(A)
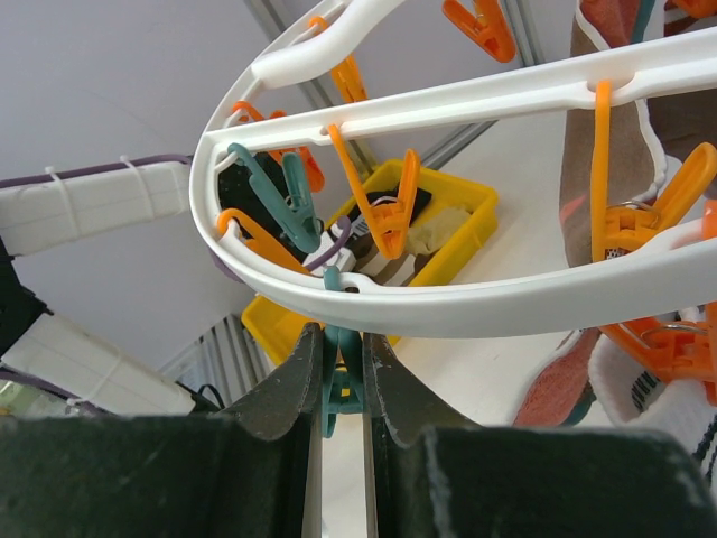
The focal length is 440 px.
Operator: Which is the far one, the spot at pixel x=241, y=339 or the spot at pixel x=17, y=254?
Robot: The spot at pixel x=241, y=339.
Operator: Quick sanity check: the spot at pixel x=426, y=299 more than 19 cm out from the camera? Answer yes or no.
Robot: No.
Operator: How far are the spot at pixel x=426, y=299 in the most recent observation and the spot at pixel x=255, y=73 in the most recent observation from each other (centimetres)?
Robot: 22.0 cm.
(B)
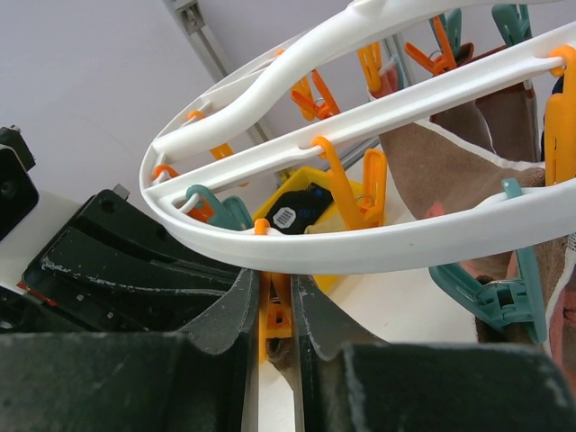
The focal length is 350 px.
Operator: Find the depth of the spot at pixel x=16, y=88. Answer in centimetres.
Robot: 55.8 cm.
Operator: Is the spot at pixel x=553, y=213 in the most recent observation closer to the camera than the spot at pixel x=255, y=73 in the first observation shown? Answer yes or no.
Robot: Yes.
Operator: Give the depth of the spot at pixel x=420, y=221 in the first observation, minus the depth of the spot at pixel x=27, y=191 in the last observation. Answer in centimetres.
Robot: 53.0 cm.
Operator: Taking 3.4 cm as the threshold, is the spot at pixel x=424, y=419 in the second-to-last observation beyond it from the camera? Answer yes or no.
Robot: Yes.
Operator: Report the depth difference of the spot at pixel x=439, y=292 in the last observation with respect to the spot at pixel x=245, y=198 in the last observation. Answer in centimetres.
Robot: -30.9 cm.
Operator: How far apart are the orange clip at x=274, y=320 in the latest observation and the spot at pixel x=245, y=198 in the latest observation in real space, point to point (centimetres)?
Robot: 69.2 cm.
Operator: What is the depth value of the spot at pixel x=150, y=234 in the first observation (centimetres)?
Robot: 70.8 cm.
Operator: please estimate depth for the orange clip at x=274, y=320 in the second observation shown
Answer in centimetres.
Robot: 13.5 cm.
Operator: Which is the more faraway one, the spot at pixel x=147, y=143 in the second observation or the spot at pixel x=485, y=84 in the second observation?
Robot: The spot at pixel x=147, y=143 in the second observation.
